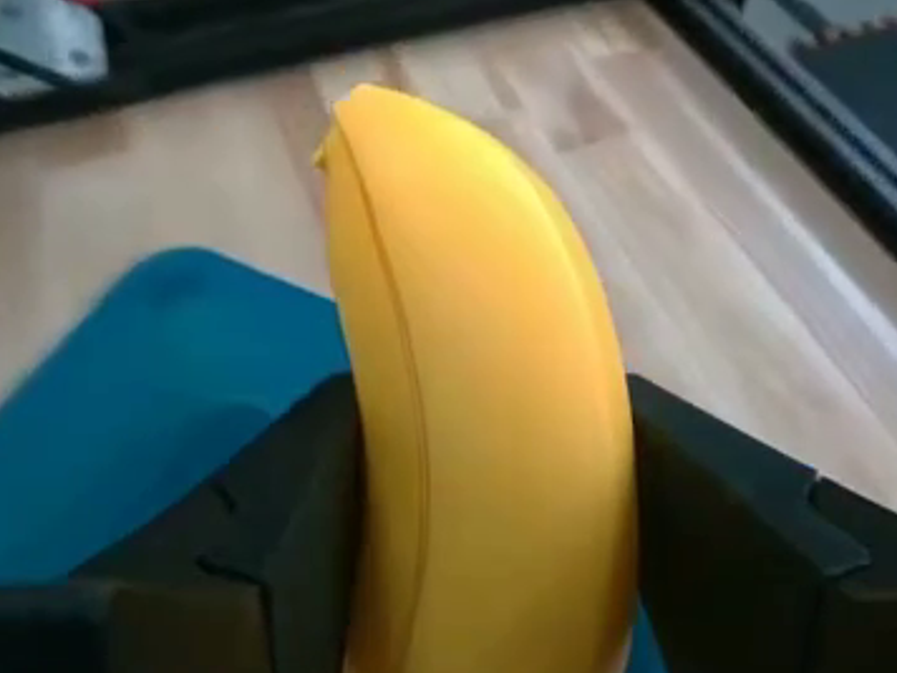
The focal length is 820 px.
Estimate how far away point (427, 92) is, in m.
0.403
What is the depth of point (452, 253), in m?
0.087
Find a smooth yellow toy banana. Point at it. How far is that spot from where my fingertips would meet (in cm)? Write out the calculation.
Where the fingertips would meet: pixel (505, 414), depth ~ 10.9 cm
Smooth yellow toy banana: pixel (500, 507), depth ~ 8.1 cm
Ahead = object depth - fingertip depth = 8.1 - 10.9 = -2.8 cm
Right of the fingertips ~ -0.3 cm
Down from the fingertips ~ 0.5 cm
Straight-line distance = sqrt(ahead**2 + right**2 + down**2) = sqrt((-2.8)**2 + (-0.3)**2 + 0.5**2) = 2.9 cm
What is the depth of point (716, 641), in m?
0.081
